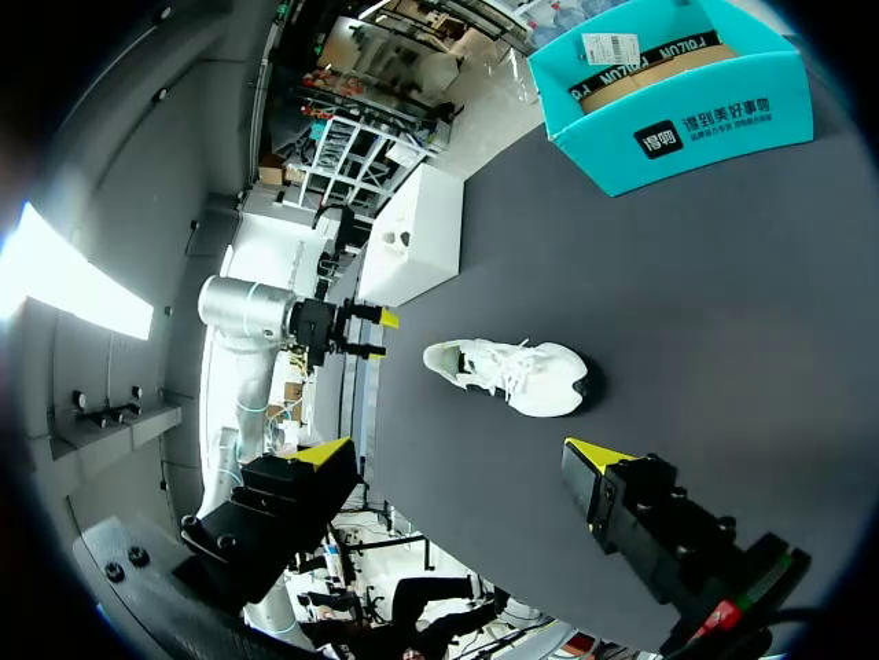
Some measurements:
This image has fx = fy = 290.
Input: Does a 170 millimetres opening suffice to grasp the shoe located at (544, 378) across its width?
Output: Yes.
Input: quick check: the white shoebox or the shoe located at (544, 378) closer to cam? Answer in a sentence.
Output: For the white shoebox versus the shoe located at (544, 378), closer to the camera is the shoe.
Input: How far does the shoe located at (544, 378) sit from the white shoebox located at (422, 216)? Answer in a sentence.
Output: A straight line from the white shoebox located at (422, 216) to the shoe located at (544, 378) would be 479 millimetres long.
